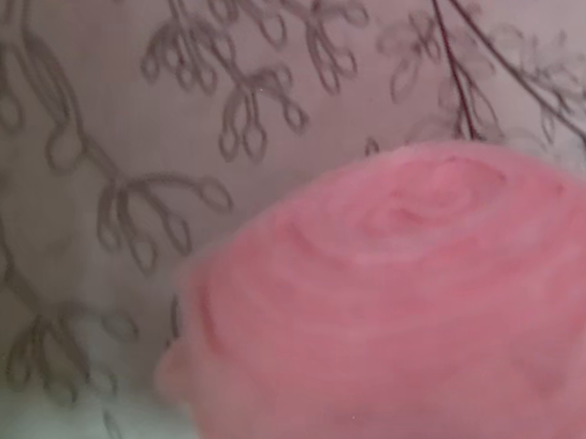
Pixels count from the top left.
please estimate depth for the spot at pixel [91, 303] Answer: 102 millimetres
What is the distance between the camera and the spot at pixel [427, 136]? Answer: 97 millimetres
What's the range from the camera to the spot at pixel [411, 76]? Answer: 93 millimetres
From this vantage point, how far off is the spot at pixel [485, 52]? Answer: 93 millimetres
What's the depth of the spot at pixel [74, 358] in this frame? Answer: 104 millimetres
Checking: how far is the spot at pixel [228, 218] from my camera right now? Answer: 99 millimetres
Check whether the distance from the camera to the spot at pixel [159, 150] exceeds 40 millimetres. Answer yes or no. Answer: Yes
Estimate the distance that separates the spot at pixel [228, 218] and the spot at pixel [91, 303]. Answer: 22 millimetres
